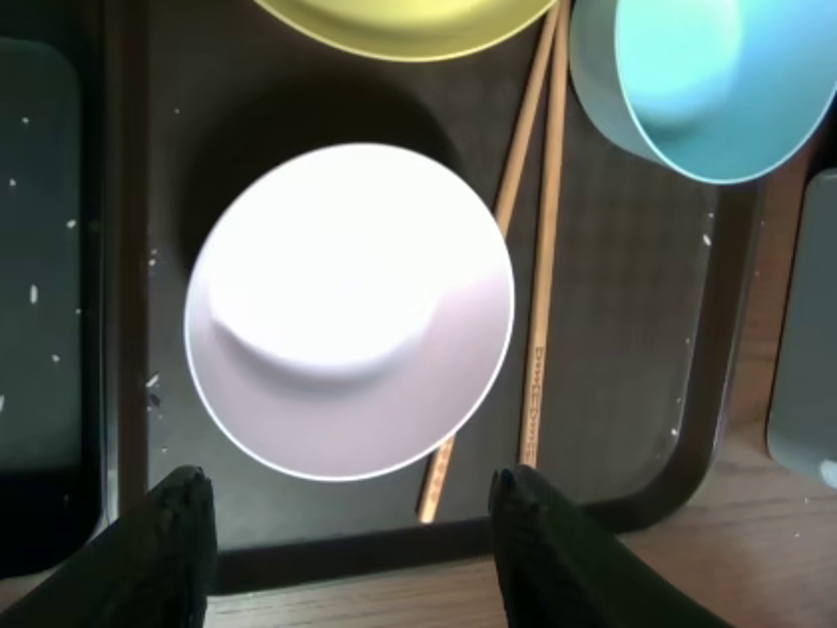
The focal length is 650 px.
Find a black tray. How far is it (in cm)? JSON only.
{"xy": [260, 96], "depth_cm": 24.4}
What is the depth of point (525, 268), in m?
0.294
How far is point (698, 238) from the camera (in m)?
0.322
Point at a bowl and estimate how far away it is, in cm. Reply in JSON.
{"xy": [349, 310], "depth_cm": 26.8}
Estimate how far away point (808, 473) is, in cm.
35.5
